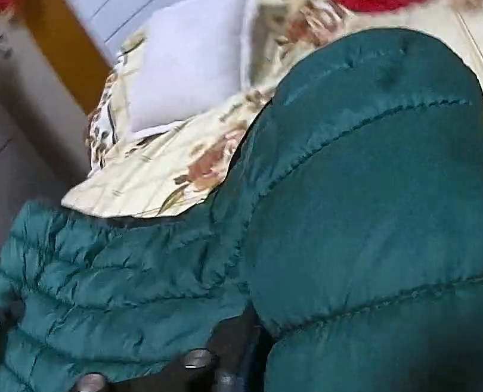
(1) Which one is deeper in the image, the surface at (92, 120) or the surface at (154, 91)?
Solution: The surface at (92, 120).
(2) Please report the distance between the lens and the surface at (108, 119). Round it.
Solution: 118 cm.
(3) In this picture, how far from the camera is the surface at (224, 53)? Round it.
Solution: 84 cm.
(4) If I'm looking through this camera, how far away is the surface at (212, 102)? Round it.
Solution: 85 cm.
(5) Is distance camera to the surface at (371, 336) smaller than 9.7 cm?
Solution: Yep.
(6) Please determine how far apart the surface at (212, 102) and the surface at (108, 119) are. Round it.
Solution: 52 cm.
